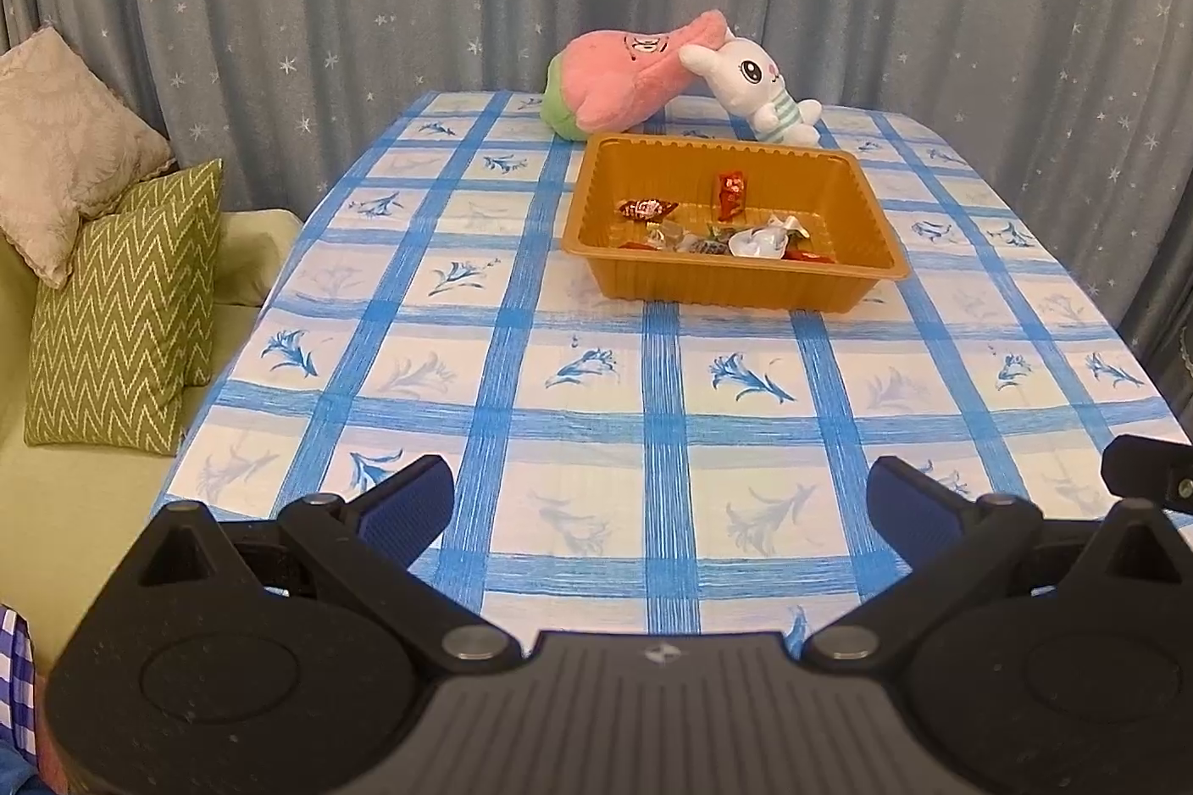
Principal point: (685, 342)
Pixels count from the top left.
In cm, what is the displacement from the camera's optical center to the pink plush? Use the axes x right, y down, z forward.

(-4.4, -27.4, 70.4)

Estimate the camera-relative 3D coordinates of the snacks. Units: cm. Axes: x right, y down, z forward.

(6.8, -11.2, 61.0)

where is the white rabbit relative to the camera? answer as x, y, z in cm, using x right, y down, z forward.

(11.2, -25.2, 69.5)

